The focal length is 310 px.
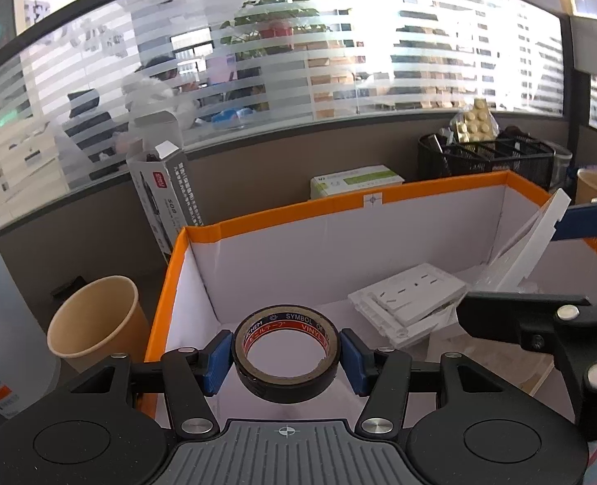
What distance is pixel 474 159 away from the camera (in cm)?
27.1

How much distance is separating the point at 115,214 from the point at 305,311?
0.895ft

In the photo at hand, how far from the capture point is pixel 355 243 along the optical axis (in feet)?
0.775

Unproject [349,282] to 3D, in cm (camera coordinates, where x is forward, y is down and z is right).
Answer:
(25.6, 3.3, 4.3)

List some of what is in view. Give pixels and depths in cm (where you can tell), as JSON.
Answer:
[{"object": "black tape roll", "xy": [285, 379]}, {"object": "paper cup", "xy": [94, 323], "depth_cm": 19.1}, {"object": "green-white packet", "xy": [355, 181], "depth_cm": 32.5}, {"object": "orange-rimmed white box", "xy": [374, 202], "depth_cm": 22.1}, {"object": "tall carton", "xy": [168, 196], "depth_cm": 25.5}]

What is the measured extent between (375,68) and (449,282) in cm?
24.6

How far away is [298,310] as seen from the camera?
0.154 metres

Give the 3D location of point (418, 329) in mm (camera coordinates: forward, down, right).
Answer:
(183, 55, 79)

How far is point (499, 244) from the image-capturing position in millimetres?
257

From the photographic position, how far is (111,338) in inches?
5.70

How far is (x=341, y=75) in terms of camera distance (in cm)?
30.3

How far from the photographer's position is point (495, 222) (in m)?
0.249

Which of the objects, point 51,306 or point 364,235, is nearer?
point 364,235

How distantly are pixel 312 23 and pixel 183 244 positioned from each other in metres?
0.261

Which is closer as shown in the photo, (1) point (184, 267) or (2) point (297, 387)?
(2) point (297, 387)

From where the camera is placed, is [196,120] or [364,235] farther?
[196,120]

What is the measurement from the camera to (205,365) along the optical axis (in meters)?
0.099

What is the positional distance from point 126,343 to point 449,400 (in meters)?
0.170
